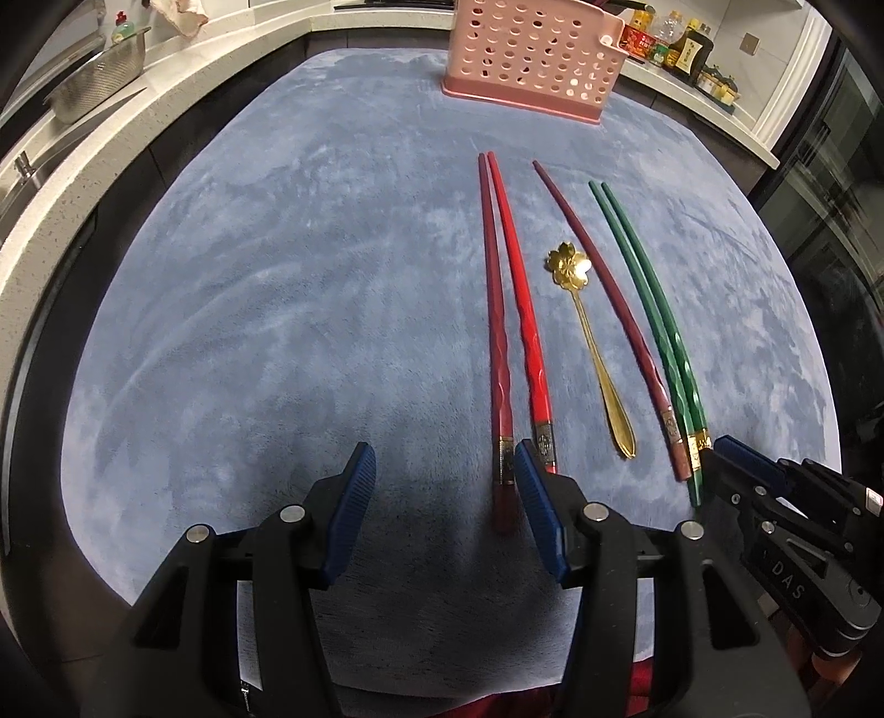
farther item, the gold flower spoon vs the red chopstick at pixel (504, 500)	the gold flower spoon
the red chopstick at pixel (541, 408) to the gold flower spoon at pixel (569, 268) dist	81 millimeters
